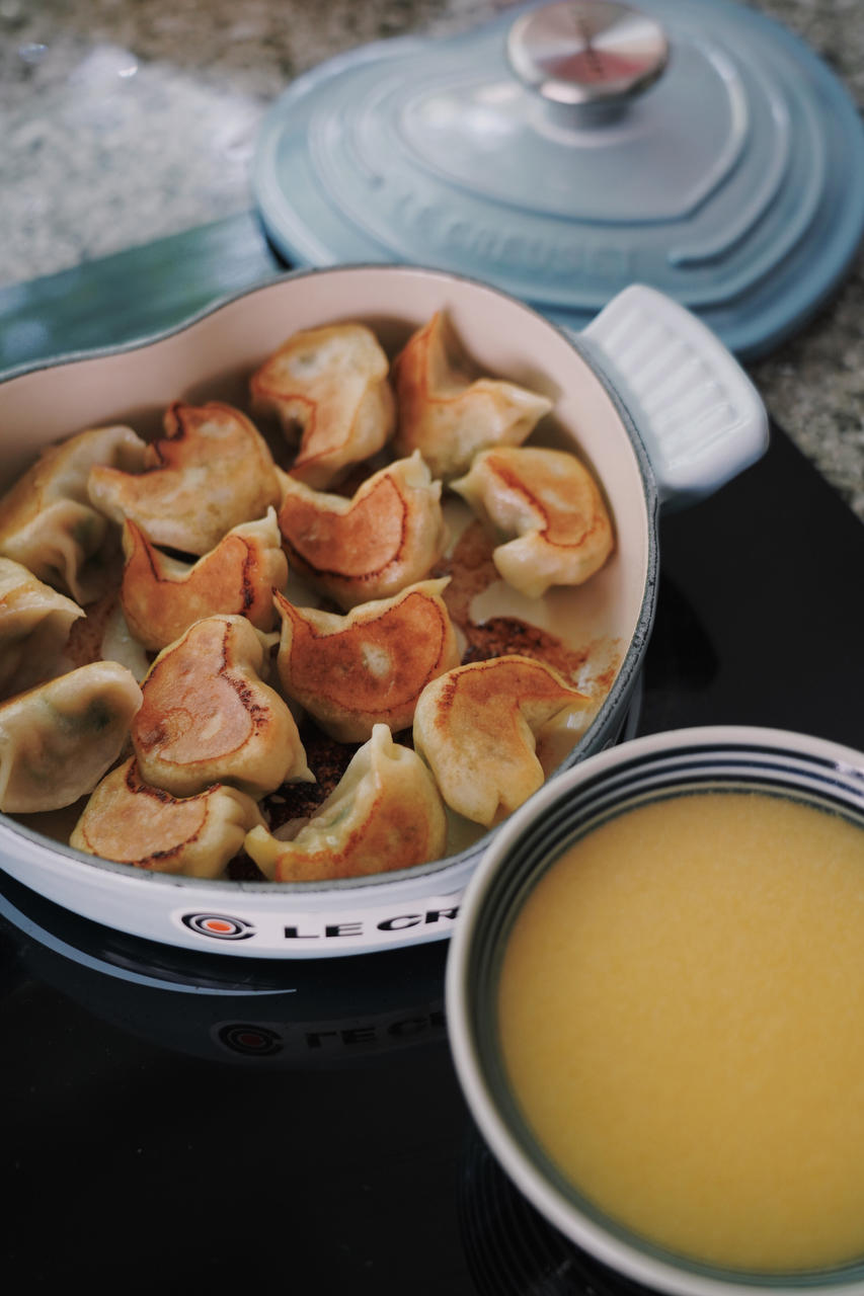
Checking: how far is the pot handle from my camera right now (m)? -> approximately 0.584m
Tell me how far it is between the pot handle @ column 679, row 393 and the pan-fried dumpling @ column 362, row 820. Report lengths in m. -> approximately 0.184m
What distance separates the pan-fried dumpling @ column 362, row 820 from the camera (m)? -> approximately 0.506m
